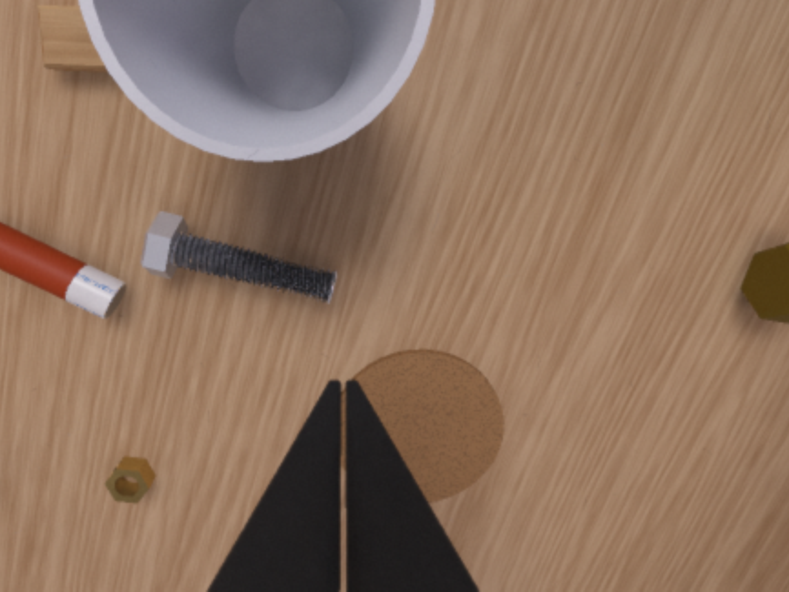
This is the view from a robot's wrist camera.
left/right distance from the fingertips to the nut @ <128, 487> 110 mm left, roughly.
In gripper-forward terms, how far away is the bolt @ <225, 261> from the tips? It's 106 mm.
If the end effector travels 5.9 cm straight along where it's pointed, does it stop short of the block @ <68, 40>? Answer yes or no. yes
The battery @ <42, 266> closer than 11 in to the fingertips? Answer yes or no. yes
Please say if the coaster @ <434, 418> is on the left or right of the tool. The answer is right.
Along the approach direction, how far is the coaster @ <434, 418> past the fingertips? Approx. 121 mm.
